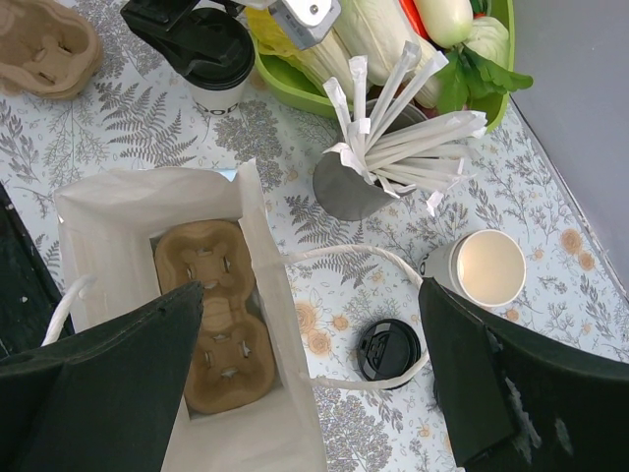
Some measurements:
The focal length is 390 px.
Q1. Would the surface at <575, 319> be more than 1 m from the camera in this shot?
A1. no

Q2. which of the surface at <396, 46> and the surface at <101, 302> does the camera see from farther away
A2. surface at <396, 46>

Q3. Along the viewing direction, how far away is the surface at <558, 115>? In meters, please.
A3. 0.586

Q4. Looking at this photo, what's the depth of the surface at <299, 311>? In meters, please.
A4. 0.510

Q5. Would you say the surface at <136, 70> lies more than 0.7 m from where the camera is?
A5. no

